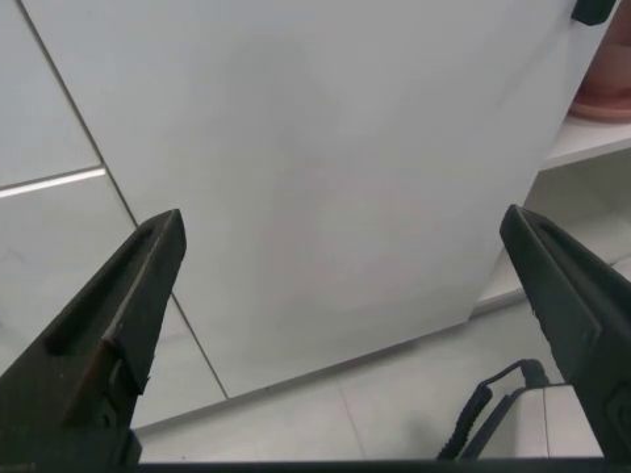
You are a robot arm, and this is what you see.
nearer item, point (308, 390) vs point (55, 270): point (55, 270)
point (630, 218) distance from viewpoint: 76.1 cm
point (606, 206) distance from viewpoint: 79.4 cm
